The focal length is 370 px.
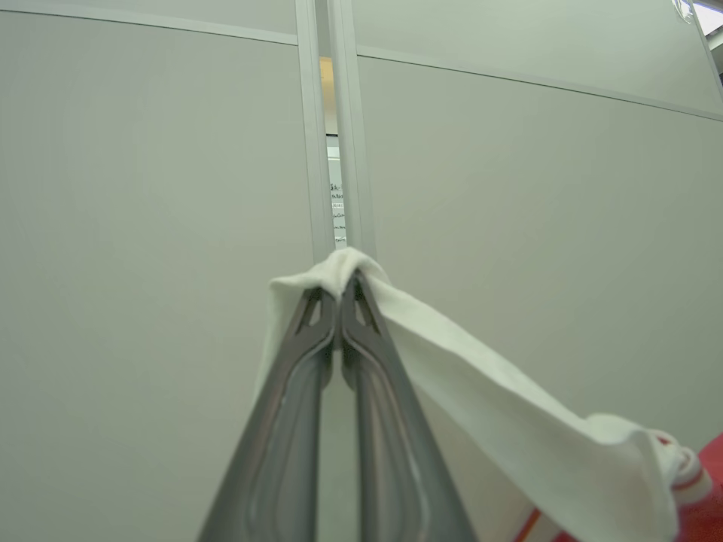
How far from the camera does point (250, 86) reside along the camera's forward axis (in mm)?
489

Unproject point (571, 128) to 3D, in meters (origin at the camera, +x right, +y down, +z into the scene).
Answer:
(0.373, -0.255, 0.678)

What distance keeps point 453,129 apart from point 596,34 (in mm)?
450

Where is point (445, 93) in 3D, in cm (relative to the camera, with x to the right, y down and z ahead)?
(13.5, -28.8, 60.0)

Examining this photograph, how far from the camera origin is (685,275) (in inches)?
27.70

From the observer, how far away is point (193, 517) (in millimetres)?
378

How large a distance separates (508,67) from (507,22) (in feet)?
0.330

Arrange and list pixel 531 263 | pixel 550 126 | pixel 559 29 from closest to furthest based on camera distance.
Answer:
pixel 531 263
pixel 550 126
pixel 559 29

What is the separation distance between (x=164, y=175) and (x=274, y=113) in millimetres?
172

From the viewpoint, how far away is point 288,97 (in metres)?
0.506

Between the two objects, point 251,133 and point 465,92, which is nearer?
point 251,133

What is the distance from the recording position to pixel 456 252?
0.552m

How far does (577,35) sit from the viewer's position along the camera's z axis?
0.733m

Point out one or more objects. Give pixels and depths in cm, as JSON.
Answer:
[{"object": "wall panel", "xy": [69, 263], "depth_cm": 37.7}]

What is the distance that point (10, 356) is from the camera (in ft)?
1.126

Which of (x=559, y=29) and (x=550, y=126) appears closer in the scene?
(x=550, y=126)

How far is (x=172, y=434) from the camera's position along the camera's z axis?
384 millimetres

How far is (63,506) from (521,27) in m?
0.976
